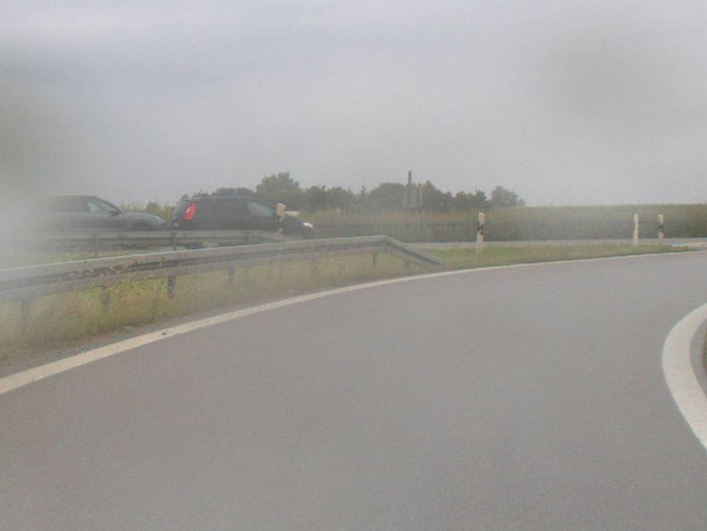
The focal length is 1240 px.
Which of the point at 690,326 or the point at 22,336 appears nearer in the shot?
the point at 22,336

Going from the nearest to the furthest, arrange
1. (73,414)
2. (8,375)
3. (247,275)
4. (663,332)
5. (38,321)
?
(73,414) < (8,375) < (38,321) < (663,332) < (247,275)

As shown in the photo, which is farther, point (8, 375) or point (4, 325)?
point (4, 325)

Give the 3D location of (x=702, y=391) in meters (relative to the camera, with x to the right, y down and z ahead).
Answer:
(2.86, 0.98, 10.51)

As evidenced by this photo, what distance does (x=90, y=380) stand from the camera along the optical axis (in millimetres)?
9631

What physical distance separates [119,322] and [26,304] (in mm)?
1356

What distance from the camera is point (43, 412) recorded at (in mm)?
8271

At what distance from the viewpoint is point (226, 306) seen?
53.6 feet

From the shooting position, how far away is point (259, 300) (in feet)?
56.8

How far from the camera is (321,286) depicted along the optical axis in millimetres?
19987

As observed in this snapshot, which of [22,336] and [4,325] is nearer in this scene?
[4,325]

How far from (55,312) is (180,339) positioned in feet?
4.50

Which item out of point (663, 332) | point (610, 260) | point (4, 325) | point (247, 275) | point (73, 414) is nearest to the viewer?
point (73, 414)

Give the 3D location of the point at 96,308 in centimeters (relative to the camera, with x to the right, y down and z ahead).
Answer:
(-295, 48, 1405)

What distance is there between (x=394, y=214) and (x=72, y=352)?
38043 mm

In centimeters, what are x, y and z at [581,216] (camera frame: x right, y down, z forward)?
(941, -195, 5201)

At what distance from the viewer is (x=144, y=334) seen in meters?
12.8

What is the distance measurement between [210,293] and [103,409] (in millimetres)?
8585

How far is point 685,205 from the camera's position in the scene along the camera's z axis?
5423cm

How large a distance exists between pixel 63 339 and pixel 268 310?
4057 millimetres

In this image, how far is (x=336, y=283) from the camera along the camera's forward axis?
20490 millimetres

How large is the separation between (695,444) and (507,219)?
4186 centimetres

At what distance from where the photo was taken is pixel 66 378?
379 inches
